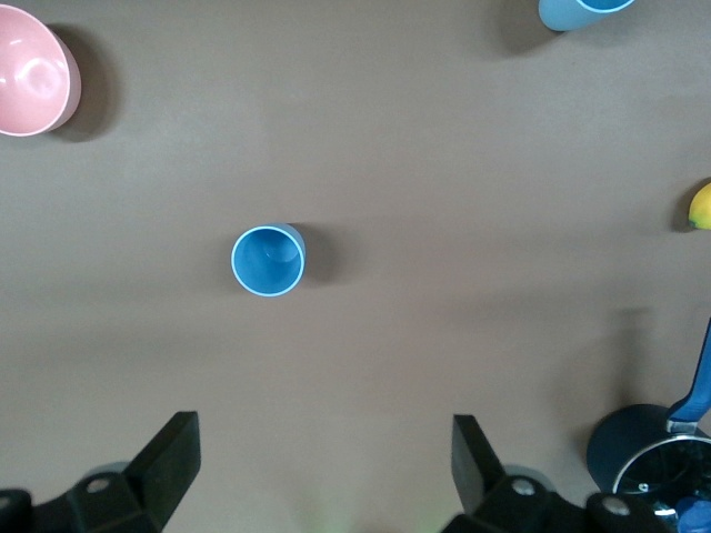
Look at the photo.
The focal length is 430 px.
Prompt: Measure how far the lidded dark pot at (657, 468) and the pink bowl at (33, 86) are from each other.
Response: 925 mm

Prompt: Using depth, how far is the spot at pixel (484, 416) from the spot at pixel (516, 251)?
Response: 249 mm

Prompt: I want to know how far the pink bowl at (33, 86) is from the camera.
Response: 519 mm

